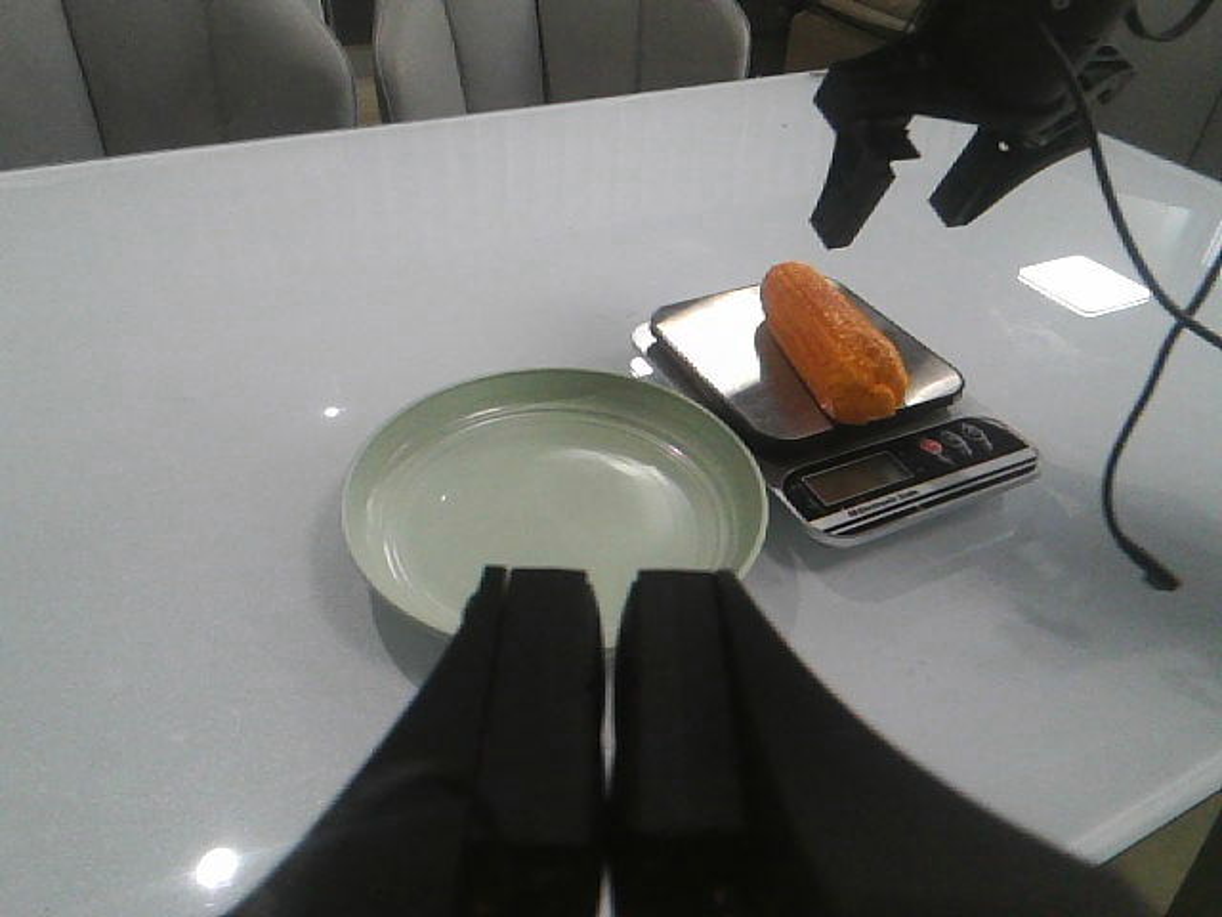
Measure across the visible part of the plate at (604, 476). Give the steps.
True size ~ 19.4 cm
Edge pixels: (344, 487), (765, 522)
Apparent size = sqrt((765 - 344)**2 + (522 - 487)**2) = 422 px
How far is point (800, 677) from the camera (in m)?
0.088
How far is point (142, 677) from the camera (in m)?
0.381
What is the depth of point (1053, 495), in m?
0.497
